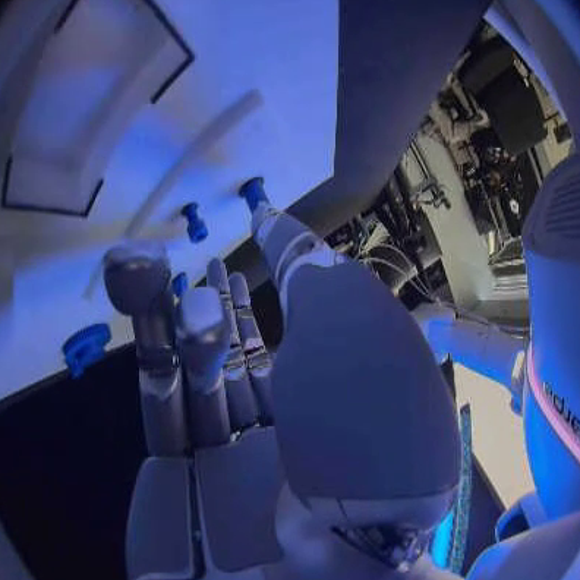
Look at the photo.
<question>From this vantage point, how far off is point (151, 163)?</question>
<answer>Approx. 3.1 inches.</answer>
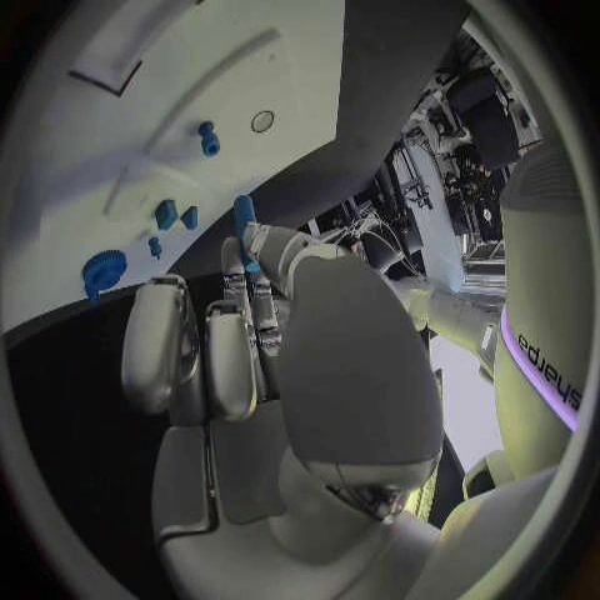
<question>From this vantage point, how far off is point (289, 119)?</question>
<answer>Approx. 5.2 inches.</answer>
